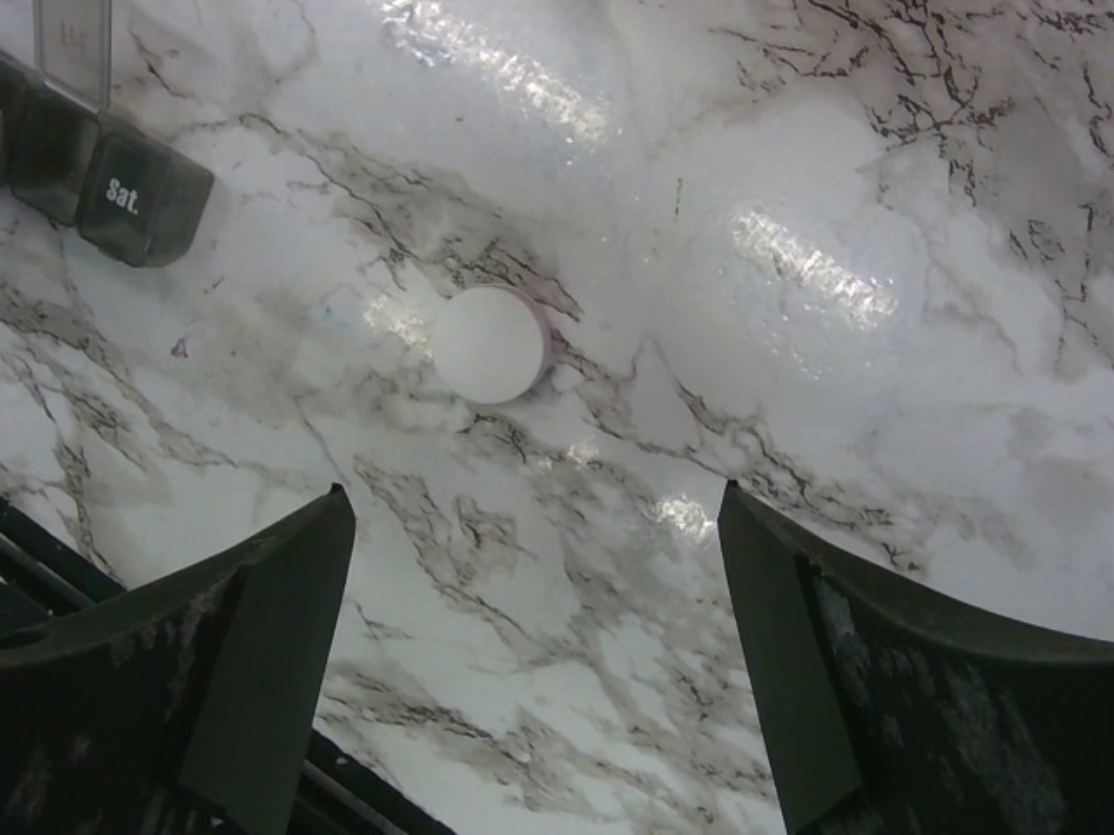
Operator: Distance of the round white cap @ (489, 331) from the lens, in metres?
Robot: approximately 0.223 metres
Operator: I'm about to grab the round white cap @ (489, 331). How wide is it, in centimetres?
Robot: approximately 3.9 centimetres
